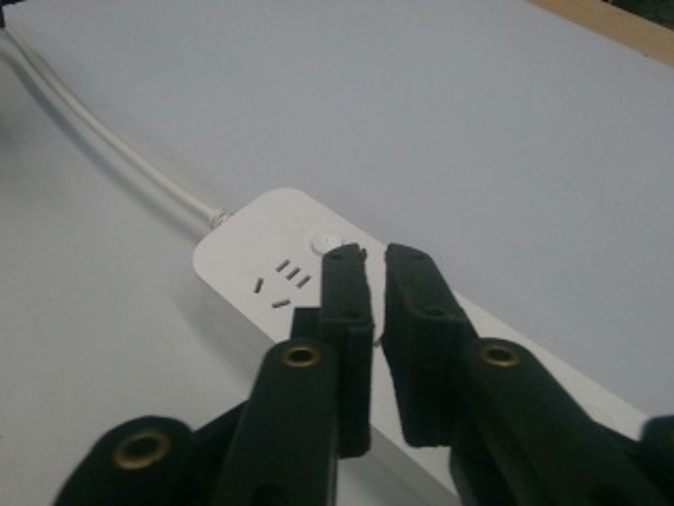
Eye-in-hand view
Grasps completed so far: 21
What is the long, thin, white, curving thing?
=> A power cord
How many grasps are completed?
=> 21 grasps have been completed.
Less than 50 mm between the lens and the surface at 407,403? Return a boolean.
=> False
I need to know: is the white power strip seen at 268,275 over 500 mm from the camera? Return a boolean.
=> False
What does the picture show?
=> A black robotic gripper is held over a white power strip lying on a pale surface.
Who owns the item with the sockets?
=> I can't tell who owns it from the photo.
